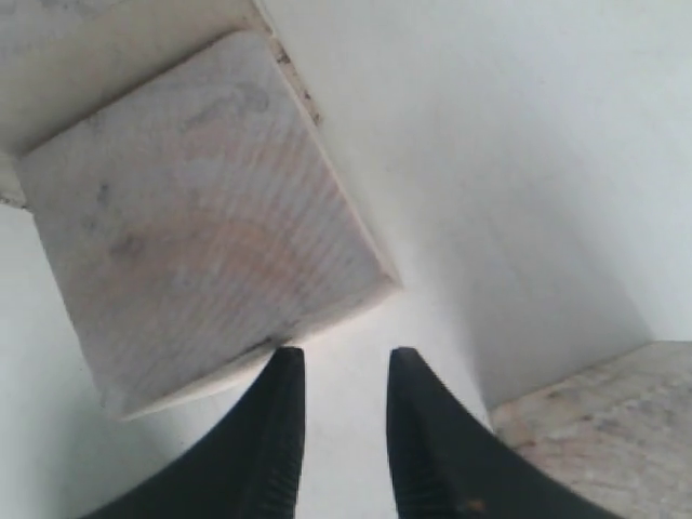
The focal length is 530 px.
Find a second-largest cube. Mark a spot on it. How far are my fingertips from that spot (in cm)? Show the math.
Where the fingertips would meet: pixel (342, 380), depth ≈ 12.0 cm
Second-largest cube: pixel (207, 239), depth ≈ 10.3 cm
Forward = object depth - fingertip depth = 10.3 - 12.0 = -1.7 cm
Right of the fingertips ≈ -2.6 cm
Down from the fingertips ≈ -3.2 cm
Total distance = √(forward² + right² + down²) = √((-1.7)² + (-2.6)² + (-3.2)²) = 4.5 cm
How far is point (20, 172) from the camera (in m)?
0.115
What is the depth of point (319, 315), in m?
0.097
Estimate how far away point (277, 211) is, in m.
0.101
